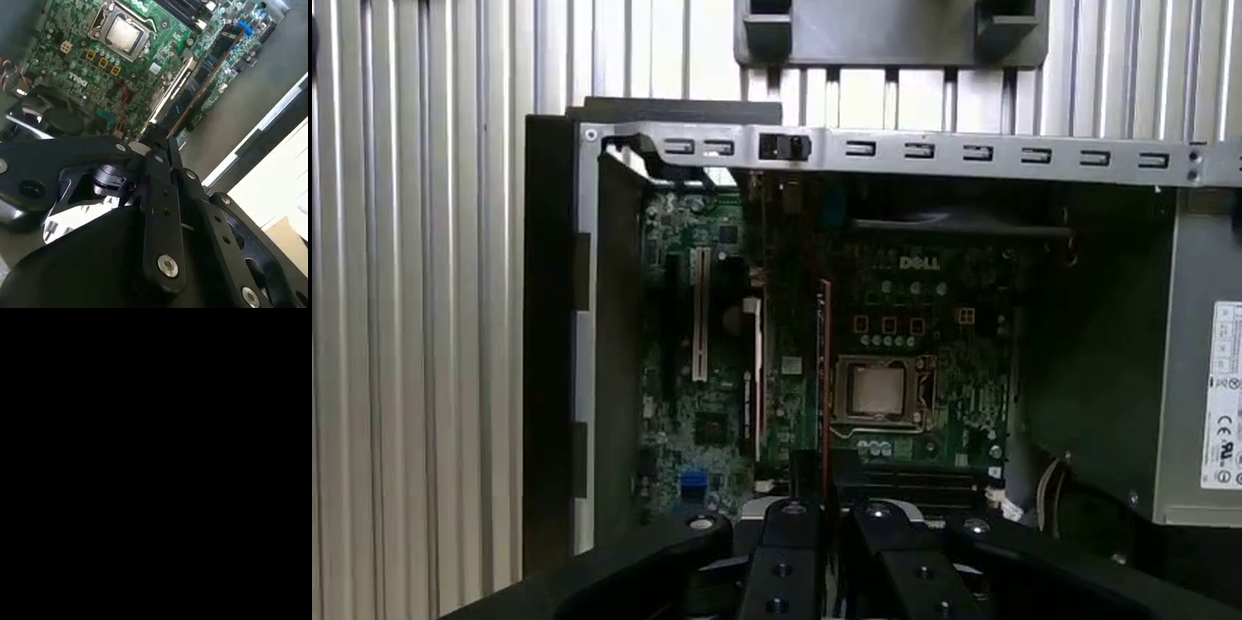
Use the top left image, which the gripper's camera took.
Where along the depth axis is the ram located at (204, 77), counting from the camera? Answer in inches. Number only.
5.9
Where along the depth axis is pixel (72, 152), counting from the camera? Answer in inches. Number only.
3.6
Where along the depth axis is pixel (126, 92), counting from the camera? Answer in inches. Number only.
14.2
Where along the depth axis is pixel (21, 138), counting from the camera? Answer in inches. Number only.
9.4
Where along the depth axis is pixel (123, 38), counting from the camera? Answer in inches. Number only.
12.5
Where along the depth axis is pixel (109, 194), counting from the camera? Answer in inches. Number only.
4.2
